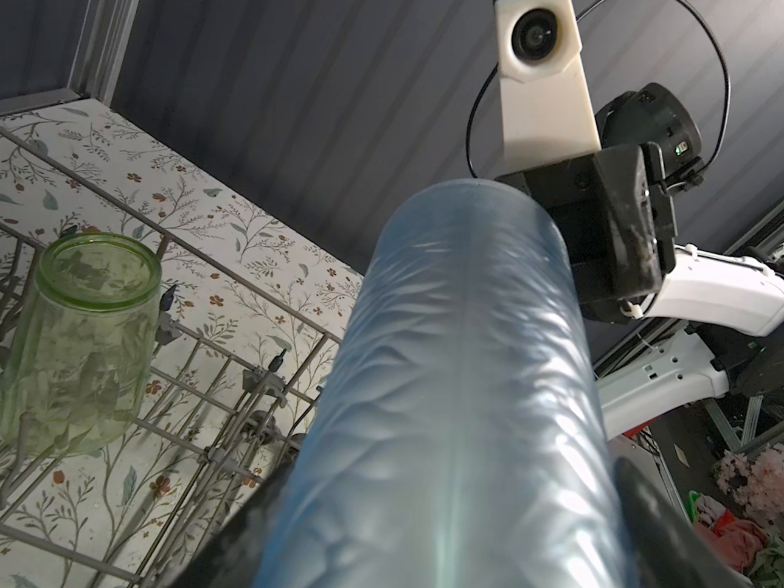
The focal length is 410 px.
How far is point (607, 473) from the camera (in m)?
0.074
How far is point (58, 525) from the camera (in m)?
0.295
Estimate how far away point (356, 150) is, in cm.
67.5
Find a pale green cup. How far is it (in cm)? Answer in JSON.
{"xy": [82, 339], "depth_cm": 24.2}
